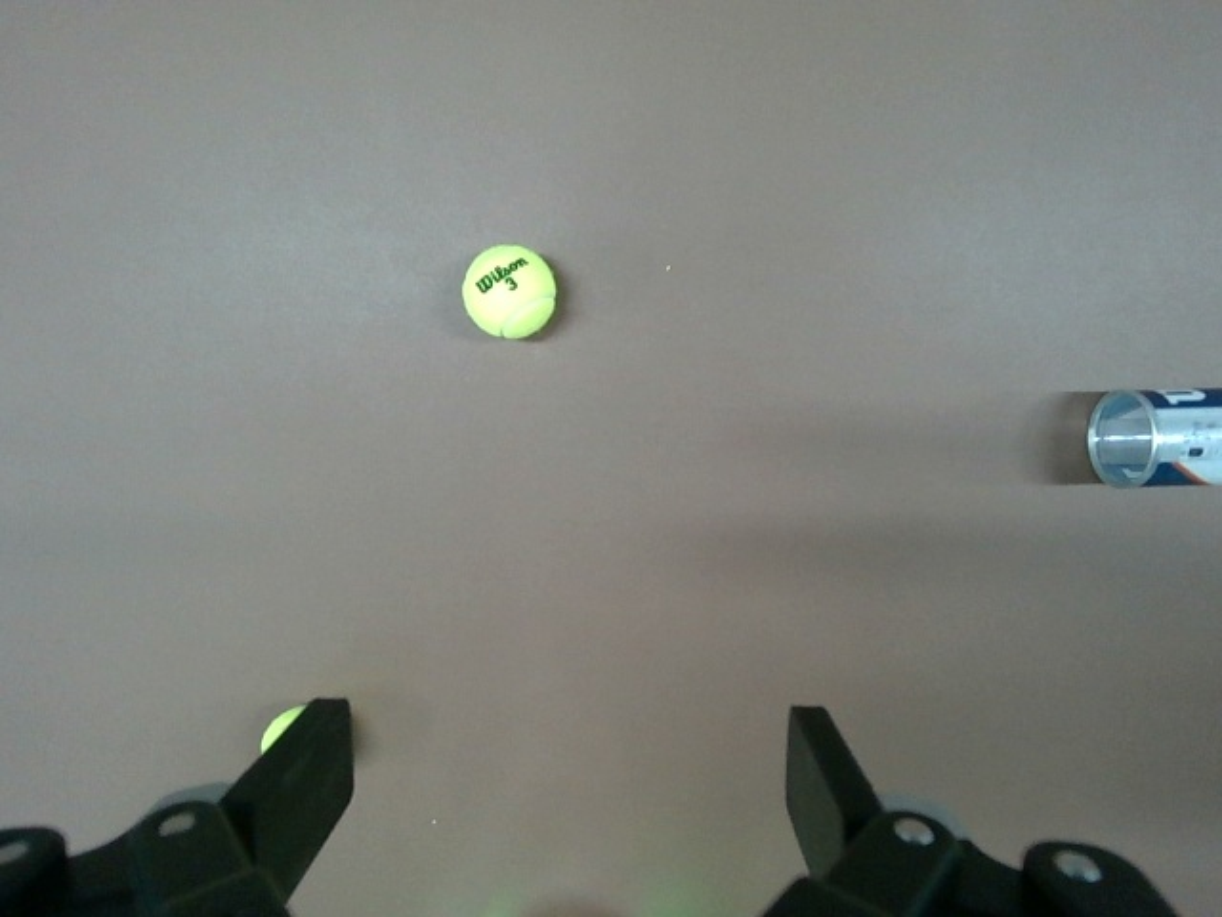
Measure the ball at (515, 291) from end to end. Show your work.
Physical size ≈ 6.8 cm
Opposite edges: (463, 291), (556, 291)
Size in the image = 556 - 463 = 93 px
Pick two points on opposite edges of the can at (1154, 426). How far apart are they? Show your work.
Physical size ≈ 7.3 cm
Opposite edges: (1154, 390), (1154, 486)
Size in the image = 486 - 390 = 96 px
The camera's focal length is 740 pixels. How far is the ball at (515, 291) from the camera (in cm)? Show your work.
Depth = focal length · physical size / size in the image = 740 · 6.8 / 93 = 54.1 cm
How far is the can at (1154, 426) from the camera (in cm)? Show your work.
Depth = focal length · physical size / size in the image = 740 · 7.3 / 96 = 56.3 cm
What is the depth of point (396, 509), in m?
0.617
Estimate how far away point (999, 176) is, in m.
0.565
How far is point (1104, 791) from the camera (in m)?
0.648
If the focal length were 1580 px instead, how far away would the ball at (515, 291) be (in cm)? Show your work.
Depth = focal length · physical size / size in the image = 1580 · 6.8 / 93 = 115.5 cm
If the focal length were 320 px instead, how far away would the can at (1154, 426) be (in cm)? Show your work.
Depth = focal length · physical size / size in the image = 320 · 7.3 / 96 = 24.3 cm
